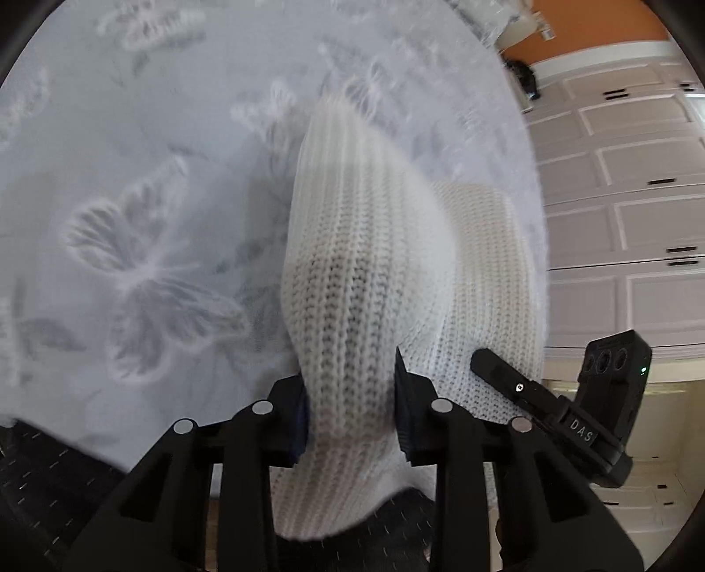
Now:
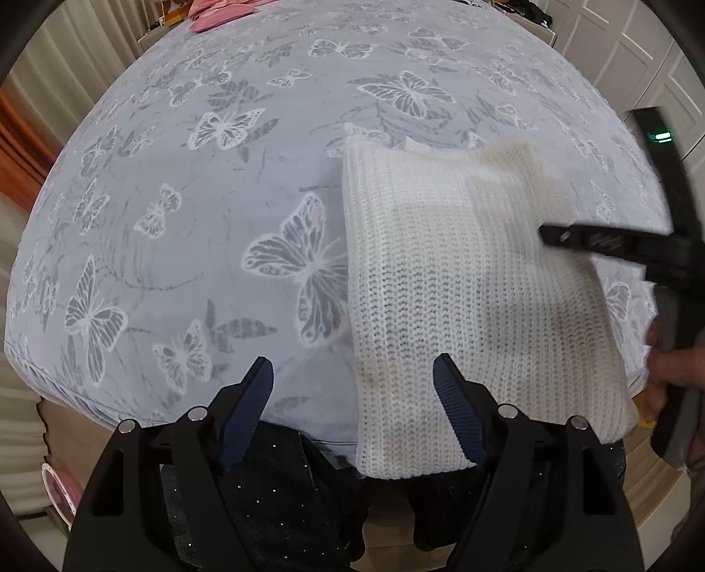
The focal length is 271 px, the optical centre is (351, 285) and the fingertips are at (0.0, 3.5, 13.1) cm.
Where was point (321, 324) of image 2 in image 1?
[137, 357]
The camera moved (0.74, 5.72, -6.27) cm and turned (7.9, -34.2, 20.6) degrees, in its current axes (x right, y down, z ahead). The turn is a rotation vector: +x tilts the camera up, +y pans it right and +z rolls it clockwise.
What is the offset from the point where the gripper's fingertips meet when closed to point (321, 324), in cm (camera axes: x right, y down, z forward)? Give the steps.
Same point in image 1: (137, 357)
Lens distortion: too large to triangulate
Estimated depth ≈ 21.5 cm
Right of the camera = (x - centre x) · depth / focal length = (321 - 351) · 21.5 / 271 = -2.4 cm
Down from the camera = (y - centre y) · depth / focal length = (324 - 285) · 21.5 / 271 = 3.1 cm
From the fingertips = (right, down, depth) - fingertips = (-2.4, 3.1, 21.5) - (0.0, 3.5, 13.1) = (-2.4, -0.4, 8.4) cm
Would closing now pinch that exact spot? no
